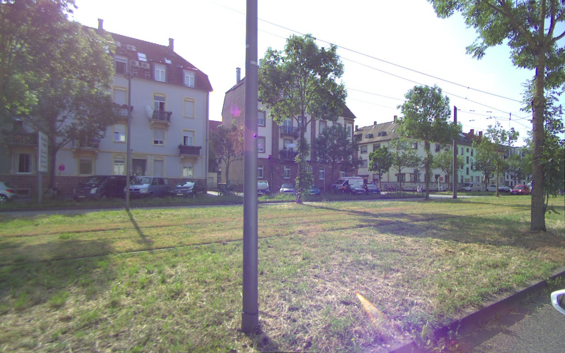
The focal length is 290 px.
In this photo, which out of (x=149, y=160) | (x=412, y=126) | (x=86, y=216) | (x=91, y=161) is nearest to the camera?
(x=86, y=216)

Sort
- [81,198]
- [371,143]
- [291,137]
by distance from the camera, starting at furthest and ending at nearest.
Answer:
[371,143] → [291,137] → [81,198]

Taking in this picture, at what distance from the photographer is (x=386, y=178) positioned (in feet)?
197

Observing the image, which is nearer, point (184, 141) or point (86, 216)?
point (86, 216)

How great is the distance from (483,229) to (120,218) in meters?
11.1

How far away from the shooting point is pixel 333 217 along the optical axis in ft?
34.3

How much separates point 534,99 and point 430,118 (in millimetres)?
16208

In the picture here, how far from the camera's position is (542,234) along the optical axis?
6.90 m

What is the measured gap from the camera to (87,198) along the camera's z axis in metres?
19.1

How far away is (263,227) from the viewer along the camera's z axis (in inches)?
319

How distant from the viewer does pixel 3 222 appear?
28.9 ft

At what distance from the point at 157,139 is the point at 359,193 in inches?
1028

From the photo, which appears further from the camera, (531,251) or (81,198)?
(81,198)

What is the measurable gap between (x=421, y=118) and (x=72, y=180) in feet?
108

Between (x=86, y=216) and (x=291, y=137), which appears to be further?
(x=291, y=137)

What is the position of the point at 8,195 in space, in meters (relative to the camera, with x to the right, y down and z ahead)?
(-18.44, 1.07, 19.35)

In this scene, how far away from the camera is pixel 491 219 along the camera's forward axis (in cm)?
977

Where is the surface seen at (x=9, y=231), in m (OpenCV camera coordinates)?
(-6.73, 1.25, 7.10)

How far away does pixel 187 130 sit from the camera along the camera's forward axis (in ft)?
112

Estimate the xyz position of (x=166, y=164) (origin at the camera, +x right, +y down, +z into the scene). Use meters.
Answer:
(-13.30, -1.51, 32.58)

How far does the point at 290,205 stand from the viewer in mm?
15094

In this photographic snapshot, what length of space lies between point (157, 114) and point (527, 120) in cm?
3274

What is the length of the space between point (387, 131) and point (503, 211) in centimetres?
5164
